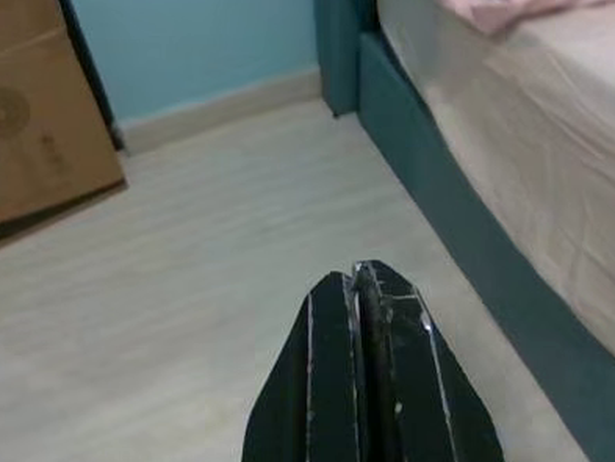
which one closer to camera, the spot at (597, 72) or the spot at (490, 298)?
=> spot at (597, 72)
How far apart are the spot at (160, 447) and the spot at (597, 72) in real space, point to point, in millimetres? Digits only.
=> 661
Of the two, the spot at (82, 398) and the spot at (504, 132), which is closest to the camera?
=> spot at (504, 132)
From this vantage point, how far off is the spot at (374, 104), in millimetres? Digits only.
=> 1091
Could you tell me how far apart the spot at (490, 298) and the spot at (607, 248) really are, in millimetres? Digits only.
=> 313
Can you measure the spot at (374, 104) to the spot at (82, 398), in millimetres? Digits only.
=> 646
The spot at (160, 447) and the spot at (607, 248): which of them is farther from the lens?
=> spot at (160, 447)
